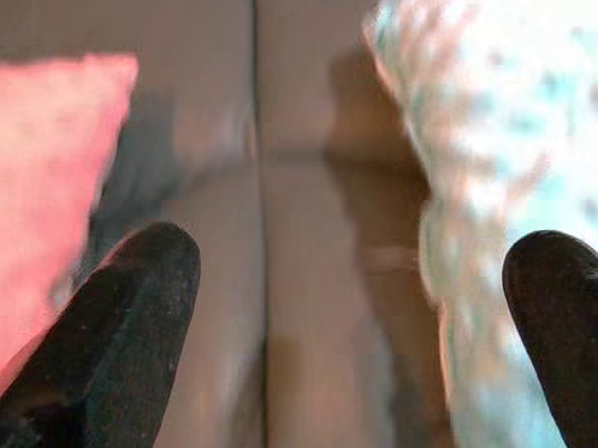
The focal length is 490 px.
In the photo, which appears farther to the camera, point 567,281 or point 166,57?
point 166,57

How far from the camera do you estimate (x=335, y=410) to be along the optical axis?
22.6 centimetres

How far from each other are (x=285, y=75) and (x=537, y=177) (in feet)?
0.691

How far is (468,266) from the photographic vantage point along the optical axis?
6.64 inches

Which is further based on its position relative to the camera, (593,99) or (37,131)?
(37,131)

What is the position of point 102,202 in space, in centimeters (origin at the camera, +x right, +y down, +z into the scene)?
(-12.2, -1.3, 30.8)

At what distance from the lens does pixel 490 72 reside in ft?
0.600

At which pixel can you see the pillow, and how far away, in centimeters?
[555,111], 16.5 centimeters

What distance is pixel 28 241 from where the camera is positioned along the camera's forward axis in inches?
8.51

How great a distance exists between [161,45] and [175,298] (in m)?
0.306

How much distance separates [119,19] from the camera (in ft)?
1.201

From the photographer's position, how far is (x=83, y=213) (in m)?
0.247

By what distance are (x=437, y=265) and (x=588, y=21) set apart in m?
0.108

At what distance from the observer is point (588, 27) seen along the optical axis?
0.175 metres

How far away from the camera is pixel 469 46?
194 millimetres

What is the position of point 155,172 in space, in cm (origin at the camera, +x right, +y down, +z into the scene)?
(-9.2, -3.3, 31.6)

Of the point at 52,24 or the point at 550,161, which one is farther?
the point at 52,24
